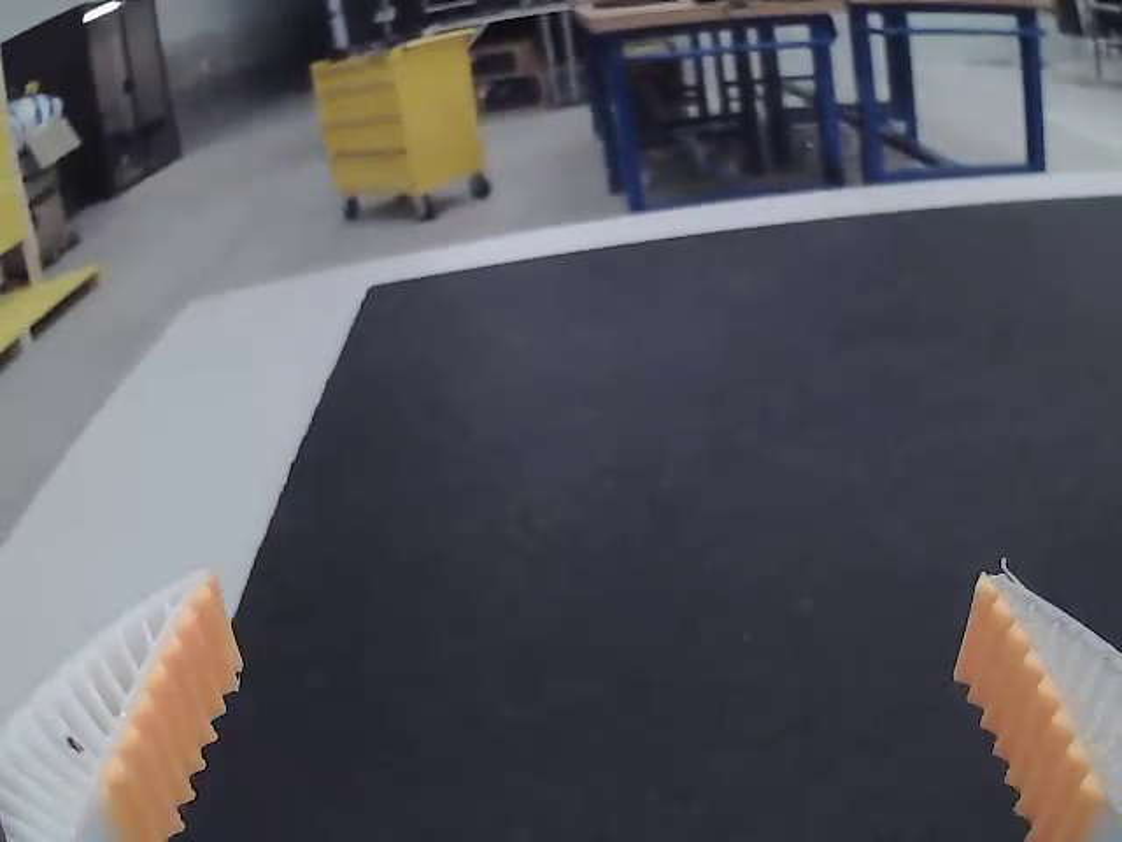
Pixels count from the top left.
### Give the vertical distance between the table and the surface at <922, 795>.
Roughly 0.00 m.

